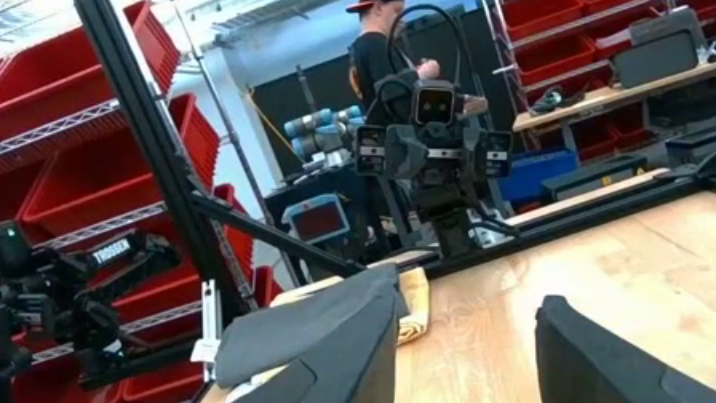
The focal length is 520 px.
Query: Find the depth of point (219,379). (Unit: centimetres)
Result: The z-distance from the camera to point (219,379) is 64.2 cm.
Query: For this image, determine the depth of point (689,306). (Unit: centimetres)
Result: The distance from the camera to point (689,306) is 43.2 cm.
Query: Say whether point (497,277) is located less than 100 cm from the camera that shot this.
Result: yes
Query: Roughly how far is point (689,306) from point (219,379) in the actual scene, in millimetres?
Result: The distance of point (689,306) from point (219,379) is about 528 mm.
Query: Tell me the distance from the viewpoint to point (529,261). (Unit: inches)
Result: Relative to the camera, point (529,261) sits at a depth of 26.9 in.
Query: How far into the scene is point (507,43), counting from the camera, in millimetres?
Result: Point (507,43) appears at a camera distance of 3546 mm.
